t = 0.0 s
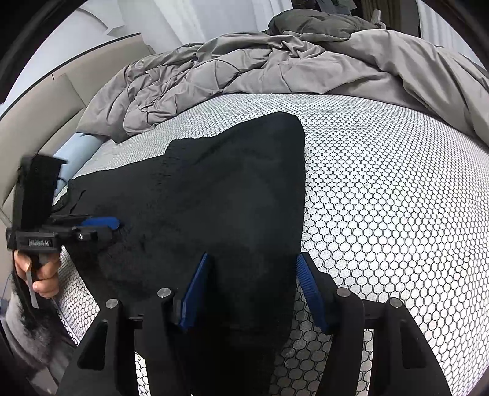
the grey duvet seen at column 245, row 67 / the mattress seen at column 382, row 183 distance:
47cm.
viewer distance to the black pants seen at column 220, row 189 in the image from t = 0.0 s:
16cm.
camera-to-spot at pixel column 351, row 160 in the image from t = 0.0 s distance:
19cm.
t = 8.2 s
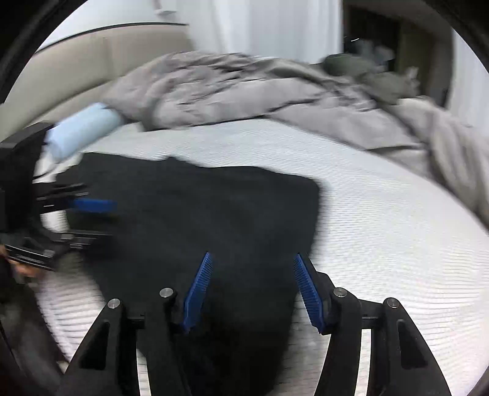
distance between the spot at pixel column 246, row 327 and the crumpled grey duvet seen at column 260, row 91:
54cm.
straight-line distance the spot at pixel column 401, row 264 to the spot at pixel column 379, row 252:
4cm.
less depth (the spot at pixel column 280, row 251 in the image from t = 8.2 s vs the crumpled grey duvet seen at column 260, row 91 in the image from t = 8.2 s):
The spot at pixel column 280, row 251 in the image from t = 8.2 s.
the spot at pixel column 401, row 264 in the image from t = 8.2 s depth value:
16cm.
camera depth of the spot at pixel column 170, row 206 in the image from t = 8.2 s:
22cm.
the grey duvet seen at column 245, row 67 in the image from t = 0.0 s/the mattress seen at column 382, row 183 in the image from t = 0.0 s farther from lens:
The grey duvet.
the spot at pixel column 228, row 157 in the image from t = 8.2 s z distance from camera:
33cm.
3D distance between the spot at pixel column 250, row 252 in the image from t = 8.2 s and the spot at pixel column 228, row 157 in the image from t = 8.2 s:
21cm.
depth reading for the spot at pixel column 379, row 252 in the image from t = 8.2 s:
17cm.
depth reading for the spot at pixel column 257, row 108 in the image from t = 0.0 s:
34cm.
